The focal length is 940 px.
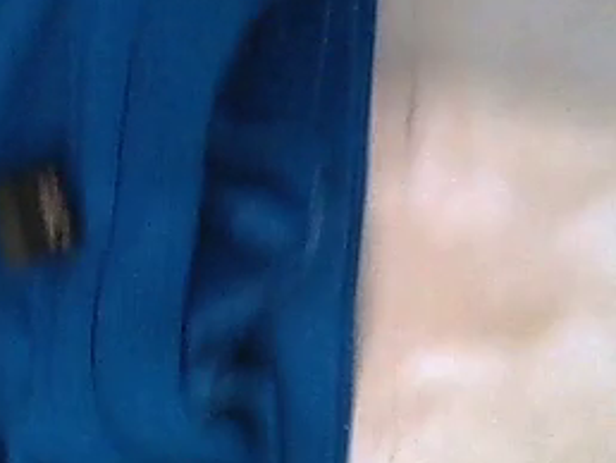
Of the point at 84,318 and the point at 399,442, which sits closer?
the point at 84,318

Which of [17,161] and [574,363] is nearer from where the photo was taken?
[17,161]

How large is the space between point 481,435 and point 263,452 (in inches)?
1.50

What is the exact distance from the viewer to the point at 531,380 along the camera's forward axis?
0.171m

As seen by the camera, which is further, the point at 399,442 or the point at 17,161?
the point at 399,442

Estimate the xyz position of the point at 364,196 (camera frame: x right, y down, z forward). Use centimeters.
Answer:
(0.9, -0.6, 16.6)

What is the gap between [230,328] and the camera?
15.7 centimetres

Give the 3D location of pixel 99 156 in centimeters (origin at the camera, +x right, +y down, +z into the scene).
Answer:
(-3.4, -1.2, 14.9)

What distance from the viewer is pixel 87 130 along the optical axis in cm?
14.8

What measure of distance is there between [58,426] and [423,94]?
3.28 inches

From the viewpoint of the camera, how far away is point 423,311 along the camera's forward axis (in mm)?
170

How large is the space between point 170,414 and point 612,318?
0.075 metres

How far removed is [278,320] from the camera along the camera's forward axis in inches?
6.43

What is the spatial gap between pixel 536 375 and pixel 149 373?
0.066m

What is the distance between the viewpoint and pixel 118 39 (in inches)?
5.75

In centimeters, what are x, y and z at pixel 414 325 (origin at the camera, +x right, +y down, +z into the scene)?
(1.8, 1.6, 17.0)

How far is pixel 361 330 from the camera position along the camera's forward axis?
17.1 centimetres

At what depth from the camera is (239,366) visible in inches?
6.36

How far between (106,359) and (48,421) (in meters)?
0.016

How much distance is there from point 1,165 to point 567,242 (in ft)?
0.311

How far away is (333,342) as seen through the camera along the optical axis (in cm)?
16.7
